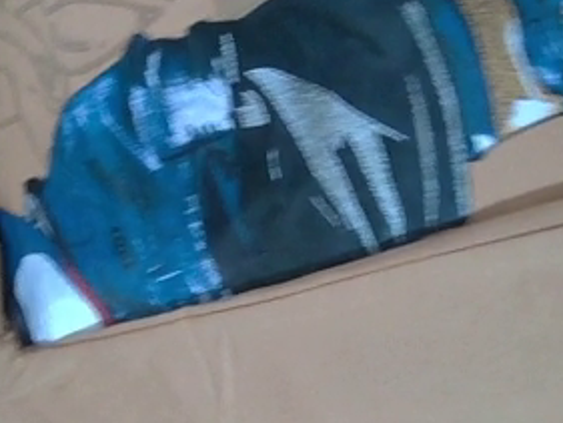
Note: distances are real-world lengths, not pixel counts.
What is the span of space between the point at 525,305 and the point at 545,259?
13 mm

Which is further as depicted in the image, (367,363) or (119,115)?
(119,115)

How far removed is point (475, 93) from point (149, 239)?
136mm

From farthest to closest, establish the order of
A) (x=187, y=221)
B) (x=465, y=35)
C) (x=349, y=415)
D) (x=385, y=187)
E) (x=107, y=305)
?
(x=107, y=305), (x=187, y=221), (x=349, y=415), (x=385, y=187), (x=465, y=35)

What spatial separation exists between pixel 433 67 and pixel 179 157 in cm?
9.8

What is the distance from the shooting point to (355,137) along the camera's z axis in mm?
210

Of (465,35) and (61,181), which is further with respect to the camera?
(61,181)

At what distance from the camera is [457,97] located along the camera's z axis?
18.9 cm

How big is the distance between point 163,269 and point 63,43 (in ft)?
0.30

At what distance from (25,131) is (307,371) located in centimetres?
15.8

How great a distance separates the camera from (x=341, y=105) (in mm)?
211

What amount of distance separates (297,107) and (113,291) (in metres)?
0.12

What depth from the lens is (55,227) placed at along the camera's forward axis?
0.32m

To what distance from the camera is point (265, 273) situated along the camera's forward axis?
242 mm

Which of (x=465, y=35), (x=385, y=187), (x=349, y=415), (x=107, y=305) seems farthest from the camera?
(x=107, y=305)

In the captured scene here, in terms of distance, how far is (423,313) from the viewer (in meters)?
0.21

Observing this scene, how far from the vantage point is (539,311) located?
18.6 cm

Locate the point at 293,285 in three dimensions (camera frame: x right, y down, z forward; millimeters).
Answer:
(3, 22, 236)

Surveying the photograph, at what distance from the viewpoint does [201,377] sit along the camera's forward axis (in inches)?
10.76

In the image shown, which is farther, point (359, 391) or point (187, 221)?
point (187, 221)

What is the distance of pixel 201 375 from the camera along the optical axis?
27.3cm

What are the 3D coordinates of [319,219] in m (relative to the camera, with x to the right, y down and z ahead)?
(0.011, 0.002, 0.224)

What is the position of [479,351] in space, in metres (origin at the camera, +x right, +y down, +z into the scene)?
(0.050, 0.035, 0.198)
